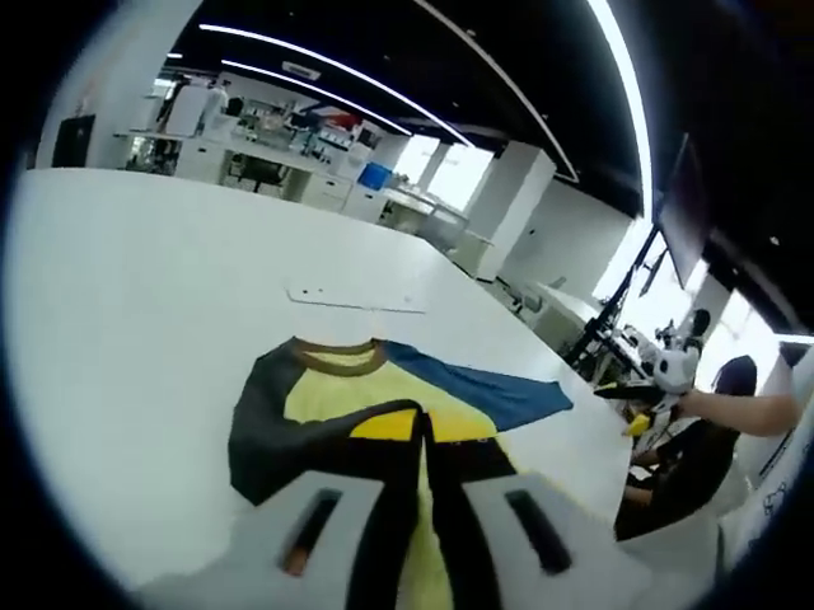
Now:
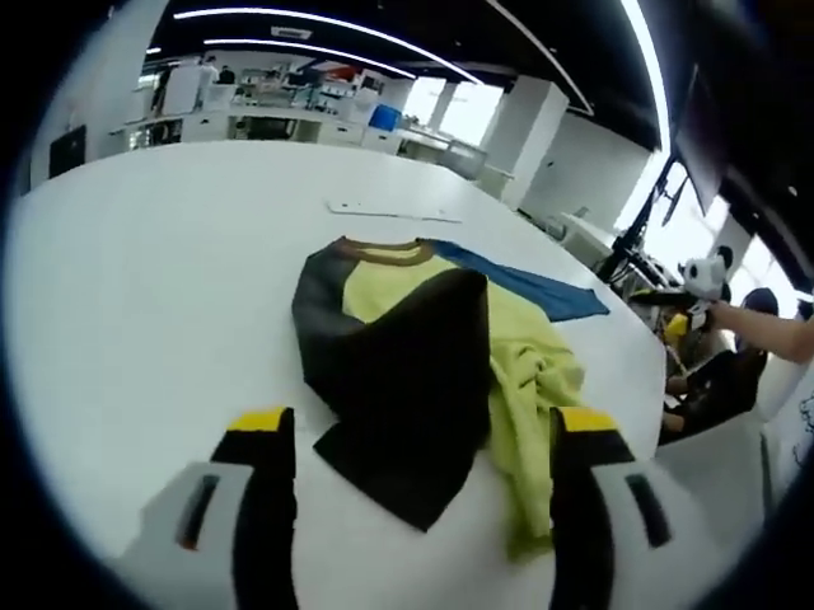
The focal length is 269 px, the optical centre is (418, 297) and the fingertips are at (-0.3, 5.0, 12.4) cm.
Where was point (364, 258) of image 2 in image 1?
[312, 366]
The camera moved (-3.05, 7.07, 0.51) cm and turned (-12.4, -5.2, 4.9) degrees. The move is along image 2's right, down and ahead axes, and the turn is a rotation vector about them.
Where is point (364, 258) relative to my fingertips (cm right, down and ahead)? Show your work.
Same point in image 1: (312, 366)
Lens distortion: too large to triangulate
Depth by eye ≈ 31.5 cm
Right of the camera ≈ -6.5 cm
Down from the camera ≈ -4.7 cm
Offset = (right, down, depth) - fingertips = (-6.5, -4.7, 31.5) - (-0.3, 5.0, 12.4) = (-6.2, -9.7, 19.1) cm
Would the fingertips close on that exact spot? no
